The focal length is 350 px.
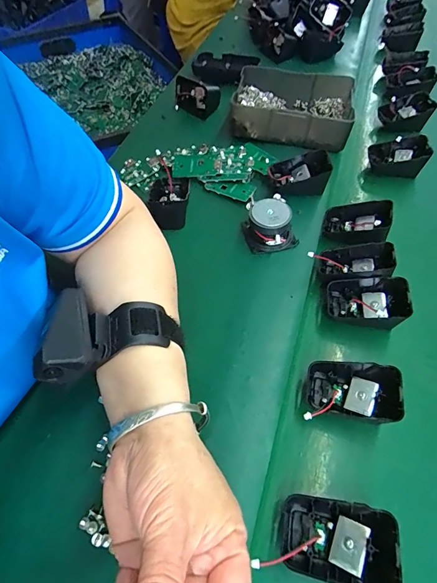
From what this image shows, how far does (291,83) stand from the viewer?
0.510 metres

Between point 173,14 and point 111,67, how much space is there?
0.898ft

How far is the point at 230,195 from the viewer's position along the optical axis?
1.405ft

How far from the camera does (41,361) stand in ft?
0.673

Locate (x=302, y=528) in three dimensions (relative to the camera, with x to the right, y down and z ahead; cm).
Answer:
(5.8, 16.4, 24.2)

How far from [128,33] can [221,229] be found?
106.8cm

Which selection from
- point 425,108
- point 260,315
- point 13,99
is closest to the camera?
point 13,99

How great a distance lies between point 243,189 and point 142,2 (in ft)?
5.058

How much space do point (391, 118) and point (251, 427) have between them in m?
0.478

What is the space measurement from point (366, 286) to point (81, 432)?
0.941ft

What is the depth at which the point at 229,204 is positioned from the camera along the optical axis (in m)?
0.421

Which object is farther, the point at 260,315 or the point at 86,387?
the point at 260,315

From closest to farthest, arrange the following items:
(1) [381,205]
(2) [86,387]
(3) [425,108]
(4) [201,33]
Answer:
(2) [86,387] < (1) [381,205] < (3) [425,108] < (4) [201,33]

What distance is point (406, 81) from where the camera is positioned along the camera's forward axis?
1.813 ft

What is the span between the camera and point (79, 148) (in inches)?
10.27

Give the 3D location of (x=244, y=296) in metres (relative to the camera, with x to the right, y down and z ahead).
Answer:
(0.026, 0.005, 0.347)

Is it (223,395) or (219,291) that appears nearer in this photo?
(223,395)

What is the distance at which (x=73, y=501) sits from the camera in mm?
252

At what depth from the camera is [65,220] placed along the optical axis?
0.259 meters

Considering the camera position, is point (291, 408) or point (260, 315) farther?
point (260, 315)

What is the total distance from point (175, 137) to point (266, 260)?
0.948 ft

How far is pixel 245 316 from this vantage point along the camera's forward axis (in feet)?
1.093

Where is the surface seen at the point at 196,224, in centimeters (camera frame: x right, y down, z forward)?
(-2.6, -7.8, 40.5)
